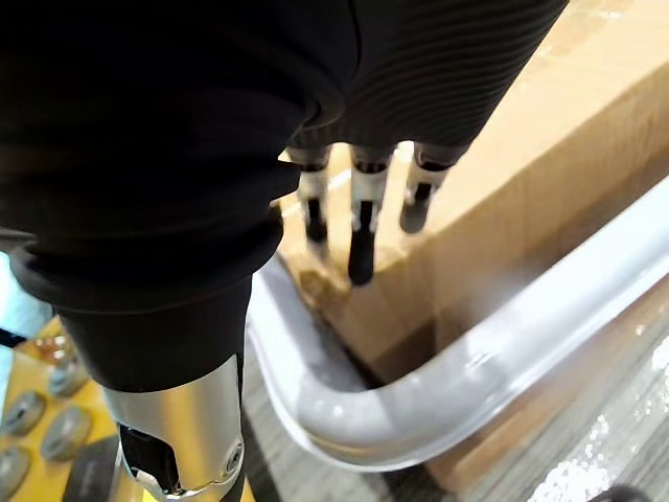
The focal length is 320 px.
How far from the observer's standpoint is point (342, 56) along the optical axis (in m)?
0.06

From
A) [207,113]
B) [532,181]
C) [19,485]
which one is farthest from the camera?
[19,485]

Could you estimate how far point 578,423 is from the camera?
481 mm

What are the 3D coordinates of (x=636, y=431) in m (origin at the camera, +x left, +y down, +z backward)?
(-0.440, 0.242, -0.449)

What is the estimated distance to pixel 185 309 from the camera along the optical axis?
6.1 centimetres

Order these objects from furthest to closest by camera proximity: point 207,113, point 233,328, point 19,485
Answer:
point 19,485 > point 233,328 > point 207,113

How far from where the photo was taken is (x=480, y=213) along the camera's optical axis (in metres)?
0.18

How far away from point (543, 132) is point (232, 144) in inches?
7.96

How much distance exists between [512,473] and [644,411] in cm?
21.1

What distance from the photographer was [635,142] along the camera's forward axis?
191 mm

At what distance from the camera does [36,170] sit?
44mm

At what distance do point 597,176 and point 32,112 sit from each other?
0.834 feet

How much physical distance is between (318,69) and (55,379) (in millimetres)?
767

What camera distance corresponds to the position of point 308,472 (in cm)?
58.1

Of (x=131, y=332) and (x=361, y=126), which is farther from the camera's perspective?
(x=361, y=126)

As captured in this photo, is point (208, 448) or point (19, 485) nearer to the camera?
point (208, 448)

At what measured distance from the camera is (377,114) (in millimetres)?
80

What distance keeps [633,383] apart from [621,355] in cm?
4.4

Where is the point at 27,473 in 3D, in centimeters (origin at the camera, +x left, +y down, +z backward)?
(47.2, 32.3, -46.8)

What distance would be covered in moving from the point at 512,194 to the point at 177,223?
184 millimetres

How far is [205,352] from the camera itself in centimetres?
7.1

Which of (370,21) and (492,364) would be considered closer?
(370,21)

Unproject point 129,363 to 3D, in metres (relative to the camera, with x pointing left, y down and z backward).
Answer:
(0.041, 0.020, -0.064)
